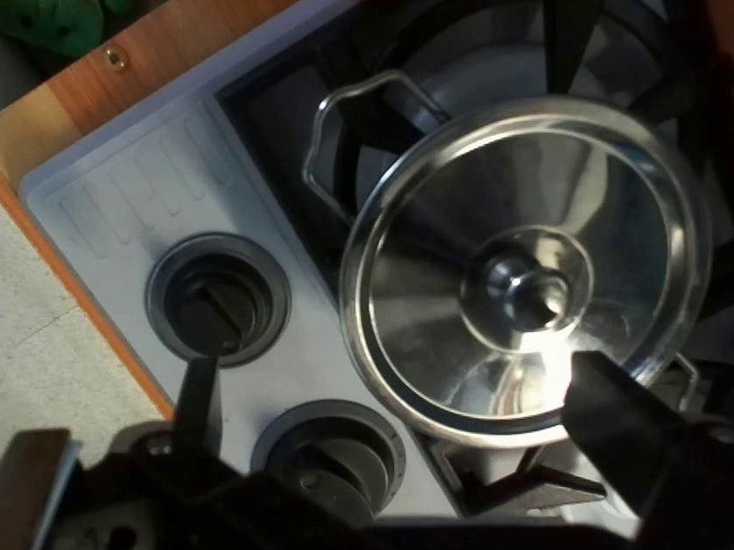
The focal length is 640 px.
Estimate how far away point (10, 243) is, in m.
0.88
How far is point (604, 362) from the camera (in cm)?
15.0
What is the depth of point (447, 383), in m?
0.19
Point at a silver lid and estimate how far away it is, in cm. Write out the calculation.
Pixel: (528, 253)
Edge pixels: (361, 372), (686, 163)
Apparent span = √((686 − 361)² + (372 − 163)²) = 386 px
Actual span ≈ 10.2 cm
Distance from the camera = focal length × actual span / apparent span = 640 × 10.2 / 386 = 16.9 cm
